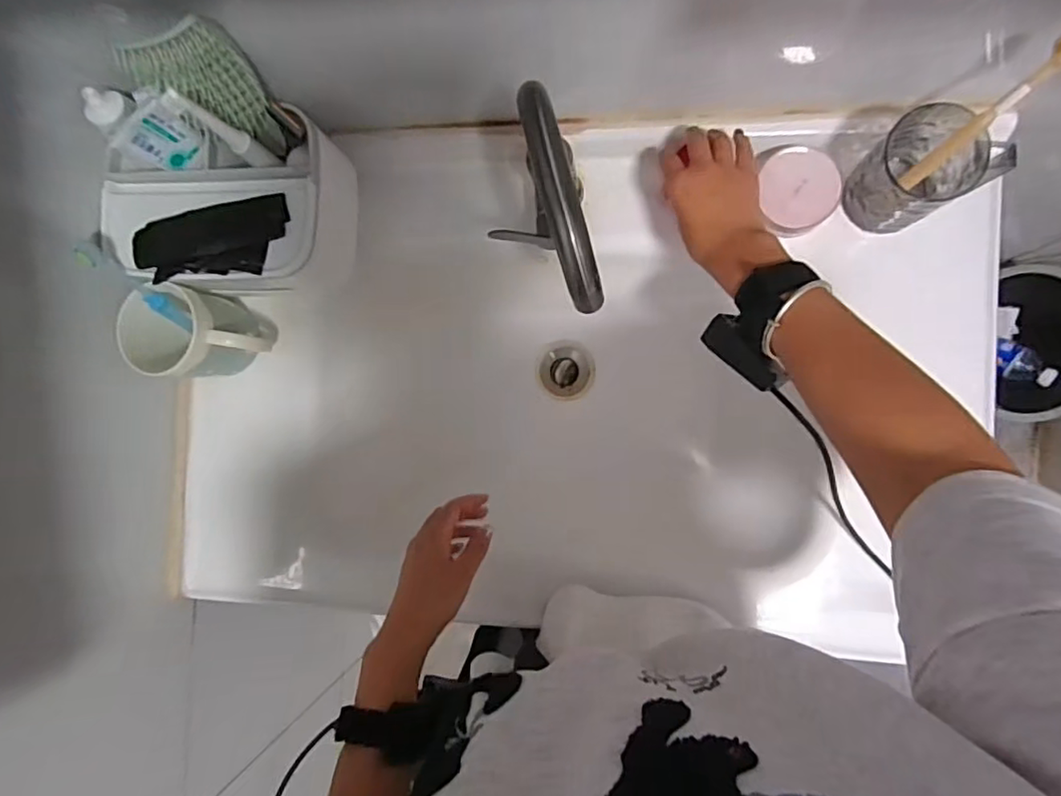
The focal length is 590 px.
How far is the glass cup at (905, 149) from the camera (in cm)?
50.0
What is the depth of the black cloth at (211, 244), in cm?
51.9
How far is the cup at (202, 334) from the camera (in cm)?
57.4
